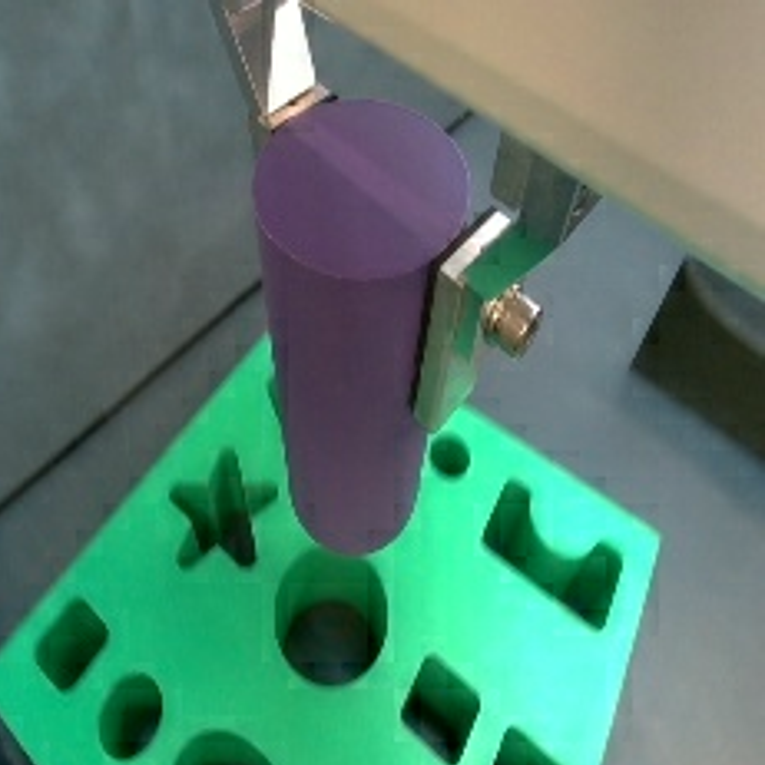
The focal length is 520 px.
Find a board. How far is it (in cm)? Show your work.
Location: (465, 597)
Edge pixels: (74, 564), (614, 710)
Apparent size = sqrt((614 - 74)**2 + (710 - 564)**2) = 559 px
True size ~ 24.9 cm
Depth = focal length * true size / apparent size = 520 * 24.9 / 559 = 23.2 cm
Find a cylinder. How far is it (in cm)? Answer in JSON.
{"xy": [359, 316], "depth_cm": 11.3}
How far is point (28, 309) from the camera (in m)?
0.318
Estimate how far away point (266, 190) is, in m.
0.118
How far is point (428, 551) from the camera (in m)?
0.254
